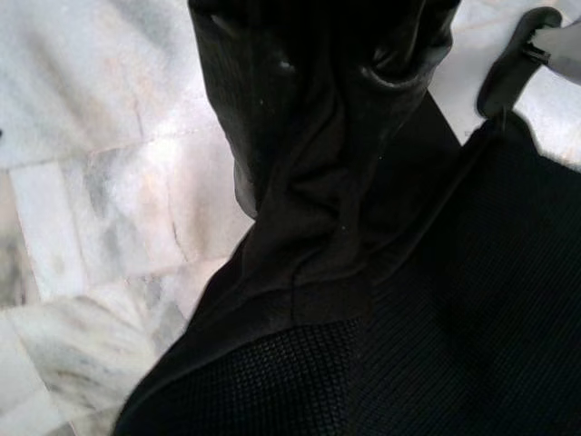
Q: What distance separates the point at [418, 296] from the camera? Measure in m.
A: ~0.086 m.
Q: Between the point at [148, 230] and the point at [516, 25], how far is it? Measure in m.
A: ~0.771 m.
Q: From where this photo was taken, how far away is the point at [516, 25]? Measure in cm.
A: ~59.3 cm.
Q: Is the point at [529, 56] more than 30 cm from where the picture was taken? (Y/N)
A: Y.
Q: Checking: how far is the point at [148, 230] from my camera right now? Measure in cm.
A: ~76.3 cm.
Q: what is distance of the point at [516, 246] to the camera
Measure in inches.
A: ~3.6 in.
